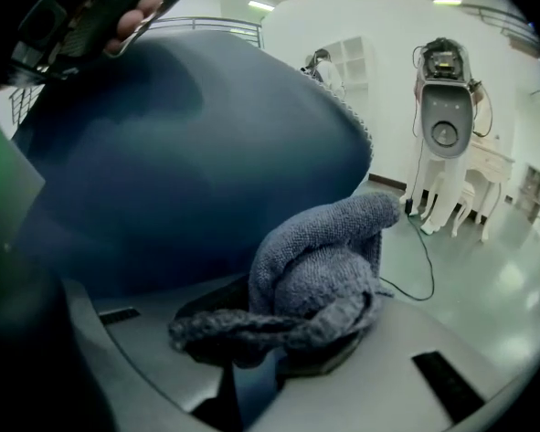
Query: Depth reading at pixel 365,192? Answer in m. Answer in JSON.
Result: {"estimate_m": 1.44}
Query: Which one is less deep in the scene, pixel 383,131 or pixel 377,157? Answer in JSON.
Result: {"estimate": "pixel 383,131"}
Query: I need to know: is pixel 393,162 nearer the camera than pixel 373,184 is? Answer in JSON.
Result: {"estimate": true}
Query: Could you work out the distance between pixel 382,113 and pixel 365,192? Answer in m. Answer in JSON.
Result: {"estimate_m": 0.99}
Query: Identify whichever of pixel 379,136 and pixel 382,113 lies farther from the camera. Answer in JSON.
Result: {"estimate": "pixel 379,136"}
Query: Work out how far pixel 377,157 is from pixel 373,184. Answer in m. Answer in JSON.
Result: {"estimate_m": 0.37}
